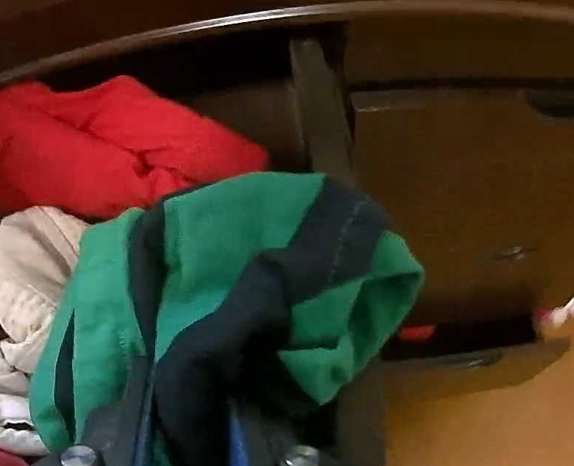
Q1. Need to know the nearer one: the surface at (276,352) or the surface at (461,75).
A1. That would be the surface at (276,352).

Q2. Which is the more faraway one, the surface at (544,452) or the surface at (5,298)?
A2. The surface at (544,452) is further.

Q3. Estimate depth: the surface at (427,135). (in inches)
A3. I'd say 9.9 inches.

